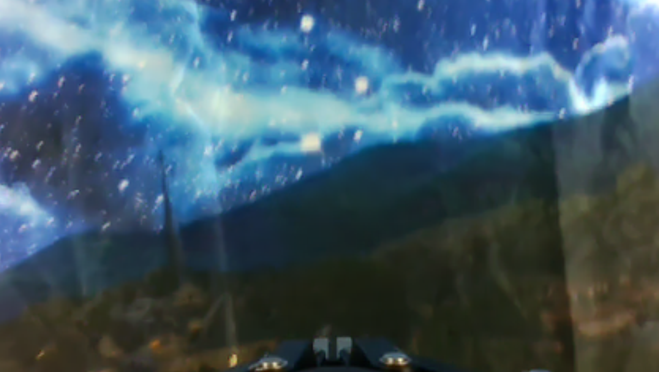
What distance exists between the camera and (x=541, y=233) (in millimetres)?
454

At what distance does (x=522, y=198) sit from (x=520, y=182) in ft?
0.033

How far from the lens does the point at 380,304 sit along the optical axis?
456mm

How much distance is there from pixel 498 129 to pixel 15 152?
0.304 meters

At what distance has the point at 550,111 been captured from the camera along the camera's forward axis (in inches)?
17.71

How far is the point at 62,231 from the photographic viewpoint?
1.484 feet

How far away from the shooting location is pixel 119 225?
0.452m

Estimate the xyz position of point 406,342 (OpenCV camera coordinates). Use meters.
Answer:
(0.049, 0.100, 0.458)

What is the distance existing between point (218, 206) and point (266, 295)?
0.064m

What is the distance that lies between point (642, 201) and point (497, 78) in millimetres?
122

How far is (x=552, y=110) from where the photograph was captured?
45.0 centimetres

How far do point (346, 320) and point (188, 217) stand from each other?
0.120 metres

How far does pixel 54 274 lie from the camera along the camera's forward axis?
45.4 centimetres

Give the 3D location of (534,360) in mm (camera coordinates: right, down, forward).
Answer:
(131, 111, 458)

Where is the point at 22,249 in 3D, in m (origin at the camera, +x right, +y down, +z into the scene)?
(-0.192, 0.039, 0.453)

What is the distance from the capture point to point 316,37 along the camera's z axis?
1.465 ft

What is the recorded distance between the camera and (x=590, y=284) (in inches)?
17.97

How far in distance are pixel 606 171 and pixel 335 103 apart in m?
0.177
